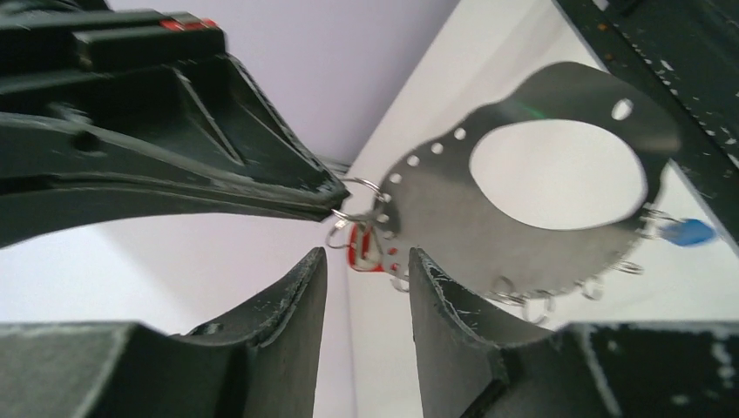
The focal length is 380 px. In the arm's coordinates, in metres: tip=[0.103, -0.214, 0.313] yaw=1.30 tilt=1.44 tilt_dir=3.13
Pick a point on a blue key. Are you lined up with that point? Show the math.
Blue key: pixel (686, 232)
Where the gripper would land if it went straight down: (736, 307)
Gap right in the image ≈ -0.014 m
Gap up in the image ≈ 0.065 m
Image right, in the arm's axes = (cos(yaw), sin(yaw)) = (cos(1.30), sin(1.30)) = (0.267, 0.964)
Image up, in the arm's axes = (-sin(yaw), cos(yaw)) = (-0.964, 0.267)
Move = gap right · image right + gap up · image up = -0.014 · (0.267, 0.964) + 0.065 · (-0.964, 0.267) = (-0.066, 0.004) m
Target = tip + move = (0.103, -0.214) + (-0.066, 0.004) = (0.037, -0.210) m
Distance to move = √((-0.066)² + 0.004²) = 0.066 m
Lined up (within 0.02 m)? 0.066 ≥ 0.02, so no
